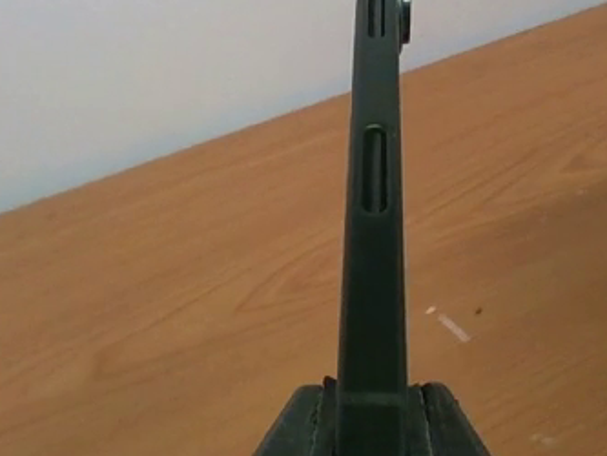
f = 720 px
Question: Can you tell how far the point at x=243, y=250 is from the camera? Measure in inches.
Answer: About 19.3 in.

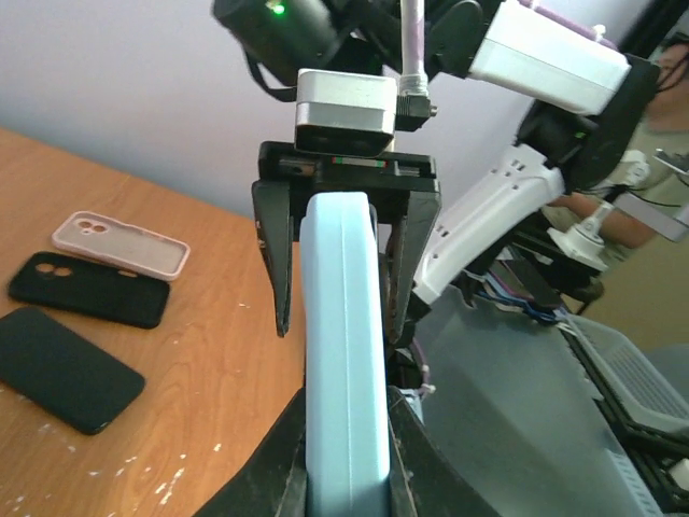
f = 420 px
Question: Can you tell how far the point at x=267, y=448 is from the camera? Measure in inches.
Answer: About 2.5 in.

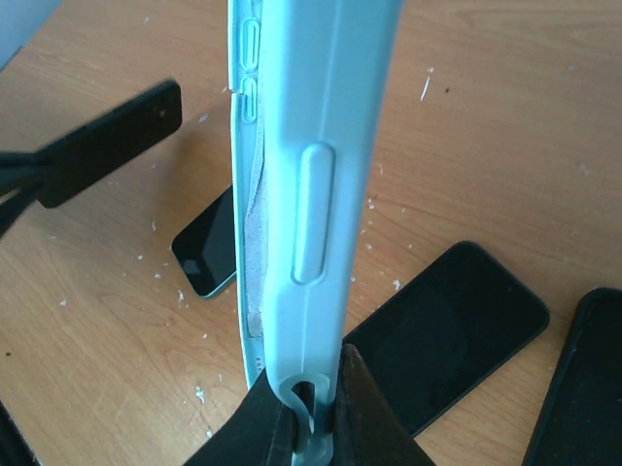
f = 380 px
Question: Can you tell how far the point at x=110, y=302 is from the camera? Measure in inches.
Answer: About 13.4 in.

